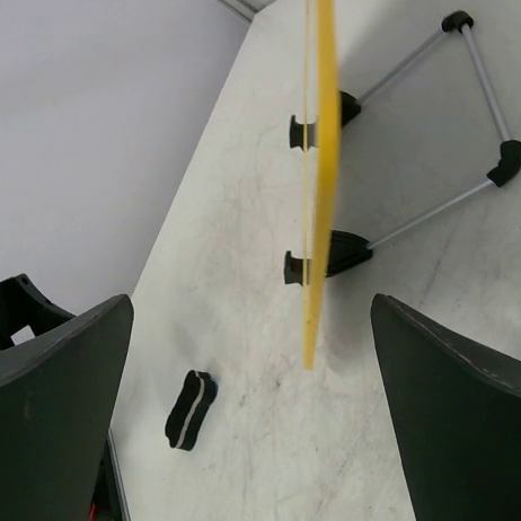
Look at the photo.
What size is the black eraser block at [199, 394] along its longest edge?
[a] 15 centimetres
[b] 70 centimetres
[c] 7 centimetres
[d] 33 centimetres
[c]
